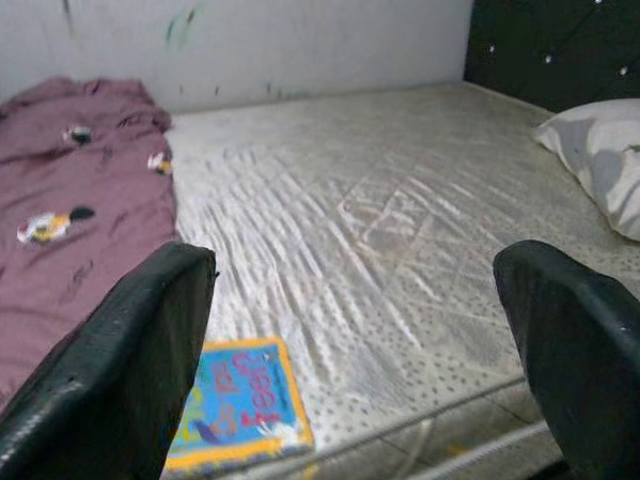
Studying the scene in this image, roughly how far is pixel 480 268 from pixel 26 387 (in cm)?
63.8

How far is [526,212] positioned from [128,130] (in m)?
1.04

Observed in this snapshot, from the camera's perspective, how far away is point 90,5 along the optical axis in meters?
1.30

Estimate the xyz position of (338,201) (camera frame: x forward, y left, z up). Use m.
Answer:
(0.800, -0.033, 0.070)

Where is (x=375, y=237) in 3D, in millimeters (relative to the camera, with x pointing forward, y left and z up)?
(701, -89, 3)

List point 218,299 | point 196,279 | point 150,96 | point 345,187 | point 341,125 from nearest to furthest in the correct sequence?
point 196,279 → point 218,299 → point 345,187 → point 341,125 → point 150,96

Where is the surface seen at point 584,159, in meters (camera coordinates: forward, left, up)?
(0.892, -0.551, 0.167)

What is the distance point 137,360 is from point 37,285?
70.4 cm

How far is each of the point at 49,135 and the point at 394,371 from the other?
112.7 centimetres

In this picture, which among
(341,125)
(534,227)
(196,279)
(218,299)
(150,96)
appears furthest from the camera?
(150,96)

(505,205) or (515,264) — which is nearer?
(515,264)

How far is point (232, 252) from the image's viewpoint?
2.270ft

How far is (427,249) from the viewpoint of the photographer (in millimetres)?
669

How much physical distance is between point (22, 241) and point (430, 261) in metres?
0.69

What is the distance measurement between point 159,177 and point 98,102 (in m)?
0.60

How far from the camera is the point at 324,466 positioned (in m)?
0.43

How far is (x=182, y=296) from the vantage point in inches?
3.12

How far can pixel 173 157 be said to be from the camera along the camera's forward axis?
103.2cm

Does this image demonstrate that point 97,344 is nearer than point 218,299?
Yes

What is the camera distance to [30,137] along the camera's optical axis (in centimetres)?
113.9

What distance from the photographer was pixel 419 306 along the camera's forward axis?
57.6cm

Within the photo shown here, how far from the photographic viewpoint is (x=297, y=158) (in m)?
0.97
